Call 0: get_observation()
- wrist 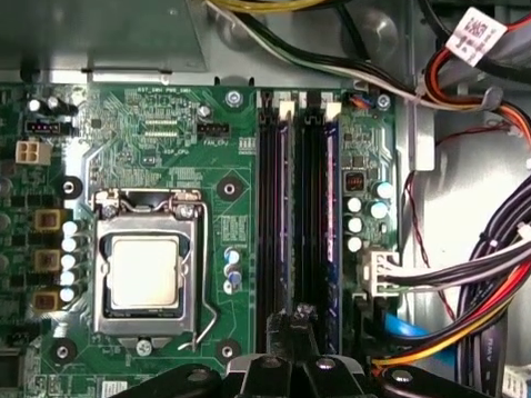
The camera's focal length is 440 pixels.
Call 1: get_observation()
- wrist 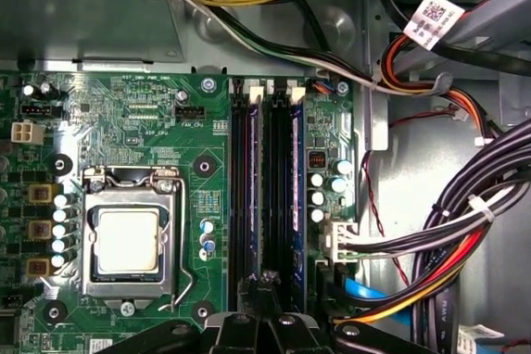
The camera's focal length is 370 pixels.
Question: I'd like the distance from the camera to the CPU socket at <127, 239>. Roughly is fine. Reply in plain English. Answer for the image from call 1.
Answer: That's 18 cm.

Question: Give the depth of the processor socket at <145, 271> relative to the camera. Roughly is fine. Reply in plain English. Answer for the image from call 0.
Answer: Approximately 20 cm.

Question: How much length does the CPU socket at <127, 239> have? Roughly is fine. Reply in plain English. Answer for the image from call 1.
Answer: Maybe 7 cm.

